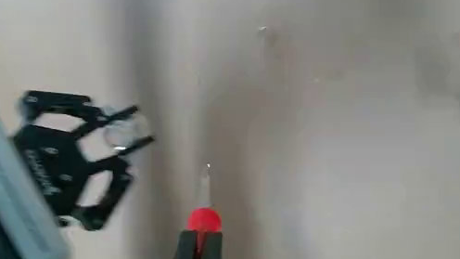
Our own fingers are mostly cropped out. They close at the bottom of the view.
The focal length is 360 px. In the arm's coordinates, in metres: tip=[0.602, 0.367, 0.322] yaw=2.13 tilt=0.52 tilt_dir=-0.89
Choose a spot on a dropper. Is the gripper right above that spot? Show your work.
Dropper: pixel (204, 221)
Going straight down, the gripper lands at: (347, 127)
Error right in the image ≈ -0.004 m
Error up in the image ≈ 0.009 m (measured parallel to the ground, though from here the point appears below the landing spot)
Image right, in the arm's axes = (cos(yaw), sin(yaw)) = (cos(2.13), sin(2.13)) = (-0.531, 0.848)
Image up, in the arm's axes = (-sin(yaw), cos(yaw)) = (-0.848, -0.531)
Move = error right × image right + error up × image up = -0.004 × (-0.531, 0.848) + 0.009 × (-0.848, -0.531) = (-0.006, -0.008) m
New position = tip + move = (0.602, 0.367) + (-0.006, -0.008) = (0.596, 0.359) m
Length of the move = √((-0.006)² + (-0.008)²) = 0.010 m
Lined up (within 0.02 m)? 0.010 < 0.02, so yes
